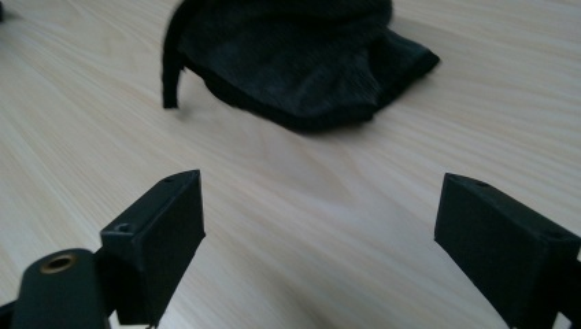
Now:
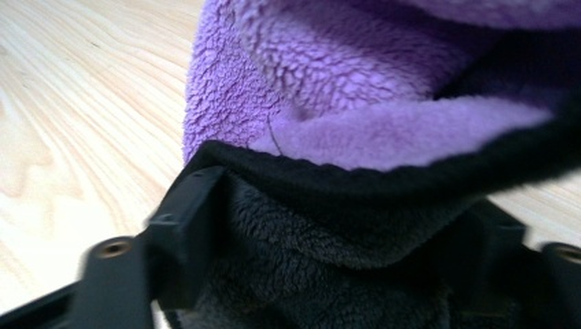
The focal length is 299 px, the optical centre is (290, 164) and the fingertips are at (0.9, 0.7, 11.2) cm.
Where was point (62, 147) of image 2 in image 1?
[128, 30]
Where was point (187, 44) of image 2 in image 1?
out of view
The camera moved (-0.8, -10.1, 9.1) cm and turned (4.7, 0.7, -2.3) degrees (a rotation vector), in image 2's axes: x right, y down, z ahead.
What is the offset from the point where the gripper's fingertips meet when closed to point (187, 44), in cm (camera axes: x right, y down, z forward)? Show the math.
In image 1: out of view, so can't triangulate
Estimated depth ≈ 25.8 cm
Right of the camera = (x - centre x) · depth / focal length = (187 - 290) · 25.8 / 299 = -8.9 cm
Down from the camera = (y - centre y) · depth / focal length = (44 - 164) · 25.8 / 299 = -10.4 cm
From the fingertips = (right, down, depth) - fingertips = (-8.9, -10.4, 25.8) - (0.9, 0.7, 11.2) = (-9.8, -11.1, 14.6) cm
Is that point where the fingertips would close? no
